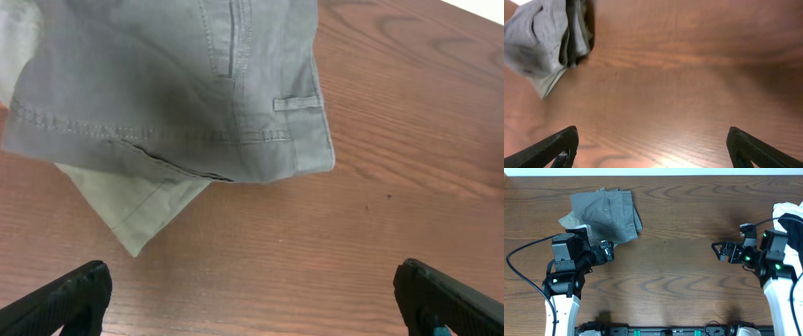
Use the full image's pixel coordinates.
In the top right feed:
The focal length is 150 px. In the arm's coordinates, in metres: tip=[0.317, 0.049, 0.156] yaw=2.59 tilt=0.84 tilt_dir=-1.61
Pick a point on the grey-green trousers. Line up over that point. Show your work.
Grey-green trousers: at (546, 42)
Going straight down, the gripper lands at: (703, 131)
Gap right in the image ≈ -0.370 m
Gap up in the image ≈ 0.217 m
Image right, in the arm's axes = (cos(yaw), sin(yaw)) = (cos(2.59), sin(2.59)) = (-0.852, 0.524)
Image up, in the arm's axes = (-sin(yaw), cos(yaw)) = (-0.524, -0.852)
Move = gap right · image right + gap up · image up = -0.370 · (-0.852, 0.524) + 0.217 · (-0.524, -0.852) = (0.202, -0.379) m
New position = tip + move = (0.317, 0.049) + (0.202, -0.379) = (0.519, -0.330) m
Distance to move = √(0.202² + (-0.379)²) = 0.429 m
Lined up before moving (within 0.02 m)? 0.429 ≥ 0.02, so no
